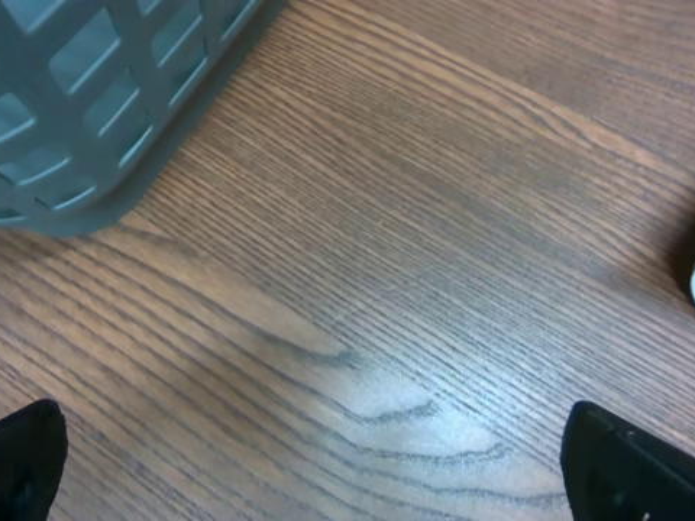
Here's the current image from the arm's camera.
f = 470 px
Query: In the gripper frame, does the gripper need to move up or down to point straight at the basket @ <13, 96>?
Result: up
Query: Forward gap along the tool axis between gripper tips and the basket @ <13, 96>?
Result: 5.5 centimetres
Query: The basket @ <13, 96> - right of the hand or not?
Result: nope
